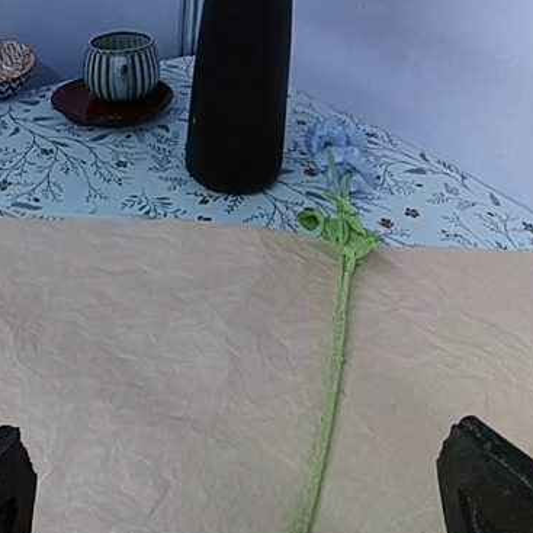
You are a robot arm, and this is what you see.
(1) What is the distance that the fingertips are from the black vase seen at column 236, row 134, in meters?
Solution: 0.368 m
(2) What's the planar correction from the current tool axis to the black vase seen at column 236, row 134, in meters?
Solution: right: 0.006 m / down: 0.045 m
